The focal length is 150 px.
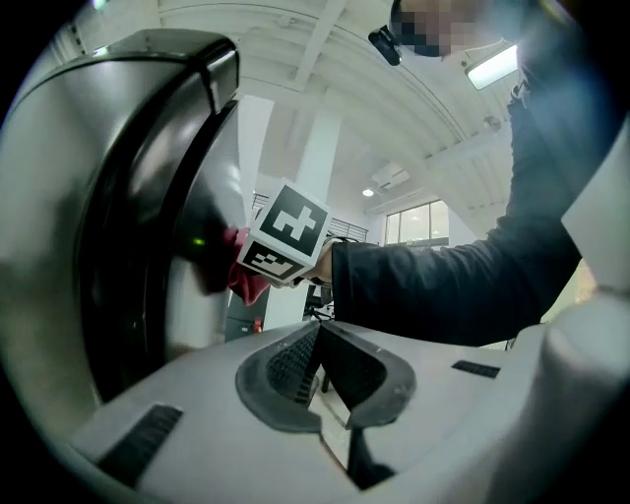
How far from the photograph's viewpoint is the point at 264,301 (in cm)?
122.3

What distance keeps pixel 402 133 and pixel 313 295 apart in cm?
246.7

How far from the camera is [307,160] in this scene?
0.965m

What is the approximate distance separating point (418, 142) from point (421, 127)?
24.0 cm

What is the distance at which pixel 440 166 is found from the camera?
1.503m

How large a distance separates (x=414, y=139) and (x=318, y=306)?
265.7 cm

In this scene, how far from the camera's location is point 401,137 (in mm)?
1464

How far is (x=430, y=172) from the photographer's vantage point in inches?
66.62

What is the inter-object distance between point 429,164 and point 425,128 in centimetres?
53.9

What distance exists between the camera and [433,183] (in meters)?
1.840

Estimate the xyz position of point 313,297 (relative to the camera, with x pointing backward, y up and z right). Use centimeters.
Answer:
(-203.7, -71.4, -6.4)

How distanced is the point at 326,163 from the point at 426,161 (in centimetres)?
172.6

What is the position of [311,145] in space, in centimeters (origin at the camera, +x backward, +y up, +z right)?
(-98.7, 76.9, -4.9)

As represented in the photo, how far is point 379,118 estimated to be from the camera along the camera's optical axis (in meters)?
1.321

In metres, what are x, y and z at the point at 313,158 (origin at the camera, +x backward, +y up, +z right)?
(-0.985, 0.643, -0.033)

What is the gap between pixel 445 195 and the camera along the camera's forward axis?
6.521ft

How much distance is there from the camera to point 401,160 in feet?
5.388
